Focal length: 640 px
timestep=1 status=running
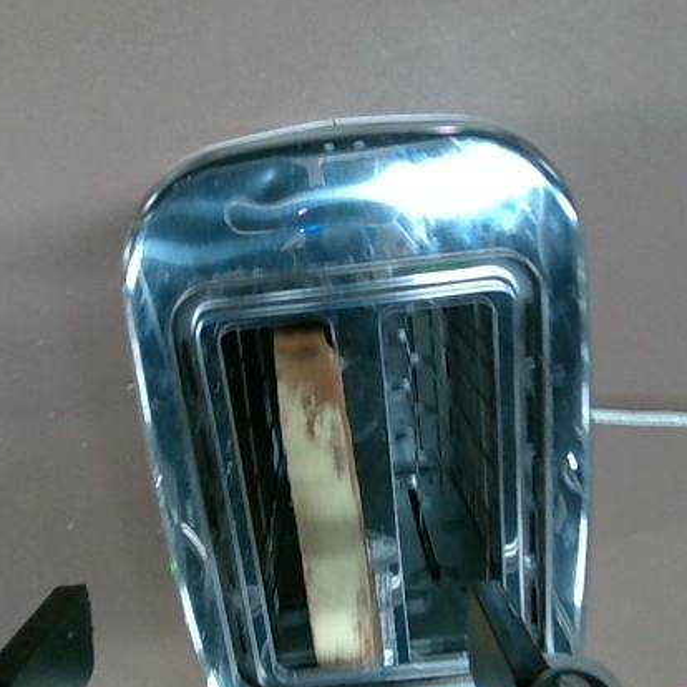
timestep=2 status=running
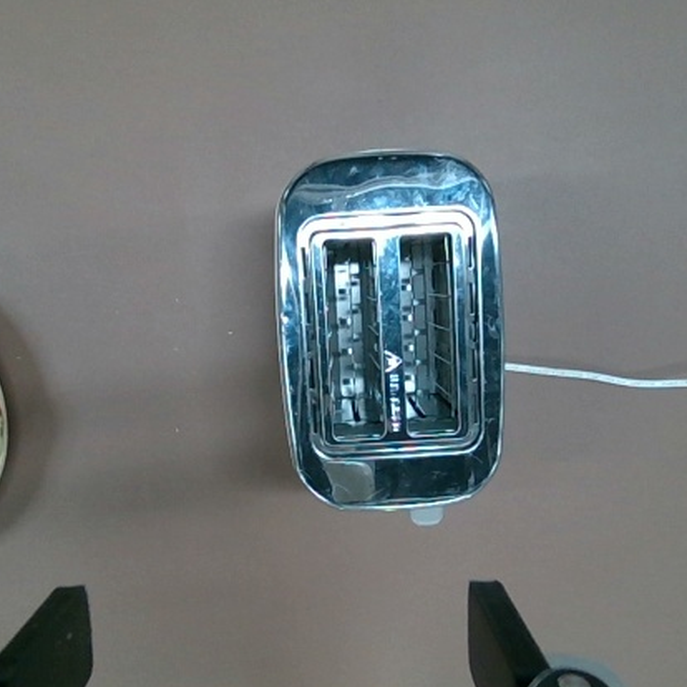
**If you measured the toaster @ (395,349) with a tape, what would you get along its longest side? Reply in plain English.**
I'd guess 0.245 m.

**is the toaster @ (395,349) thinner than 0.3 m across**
Yes.

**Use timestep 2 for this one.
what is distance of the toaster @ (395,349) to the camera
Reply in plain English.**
Depth: 0.446 m.

